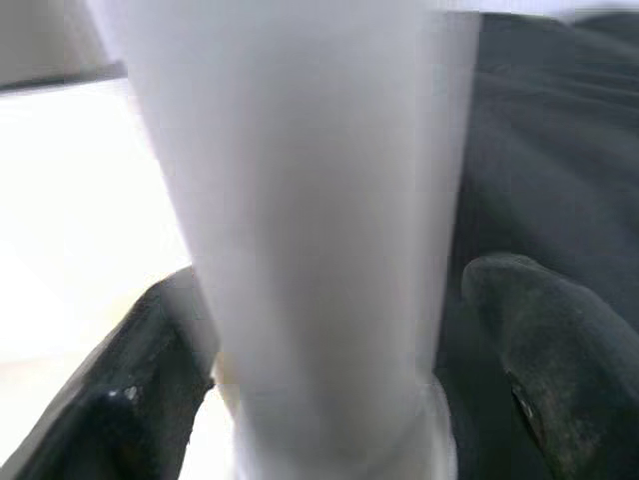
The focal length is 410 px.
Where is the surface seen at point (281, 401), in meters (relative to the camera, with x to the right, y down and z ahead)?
(-0.006, 0.028, 0.069)

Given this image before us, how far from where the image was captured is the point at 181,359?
2.65 inches

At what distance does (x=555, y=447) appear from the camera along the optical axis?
0.213 ft

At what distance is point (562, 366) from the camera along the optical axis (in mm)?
66

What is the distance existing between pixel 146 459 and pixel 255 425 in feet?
0.060

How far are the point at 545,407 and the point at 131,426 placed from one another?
0.066 meters

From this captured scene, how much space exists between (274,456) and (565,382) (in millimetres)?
53

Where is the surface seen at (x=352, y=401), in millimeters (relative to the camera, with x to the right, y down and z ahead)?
(6, 27, 66)

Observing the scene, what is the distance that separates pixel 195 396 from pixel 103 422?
0.058ft

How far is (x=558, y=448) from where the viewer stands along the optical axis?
64 millimetres

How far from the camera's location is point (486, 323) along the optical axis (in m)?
0.081

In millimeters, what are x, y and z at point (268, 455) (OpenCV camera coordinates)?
(-10, 42, 77)

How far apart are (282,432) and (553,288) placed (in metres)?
0.053

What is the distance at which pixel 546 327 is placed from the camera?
0.069 metres

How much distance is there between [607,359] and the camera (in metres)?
0.060

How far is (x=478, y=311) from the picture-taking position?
3.14 inches

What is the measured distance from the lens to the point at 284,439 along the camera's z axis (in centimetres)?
7.3

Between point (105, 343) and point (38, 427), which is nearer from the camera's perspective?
point (38, 427)
